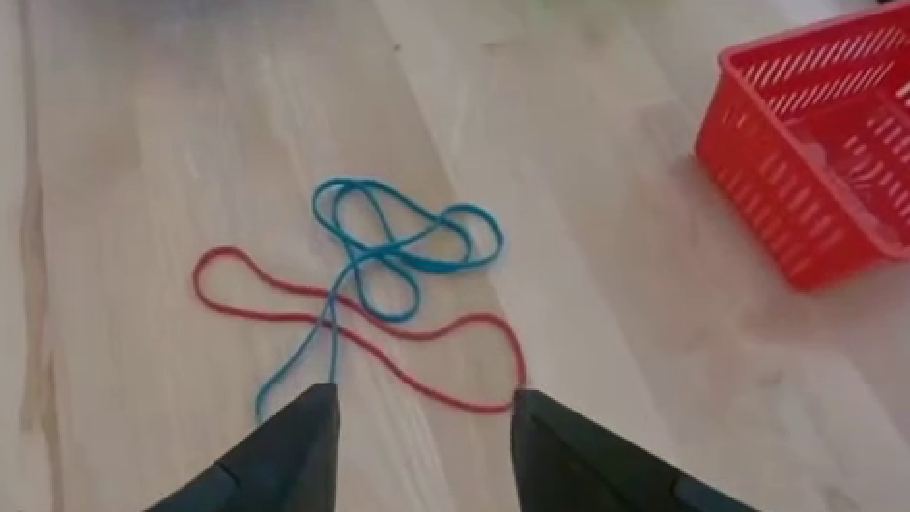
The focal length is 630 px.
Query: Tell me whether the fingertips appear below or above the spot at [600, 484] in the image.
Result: Above.
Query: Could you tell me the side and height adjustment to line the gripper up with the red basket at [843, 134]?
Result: Right: 23.7 cm; up: 2.4 cm.
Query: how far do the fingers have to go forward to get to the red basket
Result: Approximately 24.0 cm.
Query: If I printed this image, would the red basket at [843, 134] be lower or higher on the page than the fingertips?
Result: Higher.
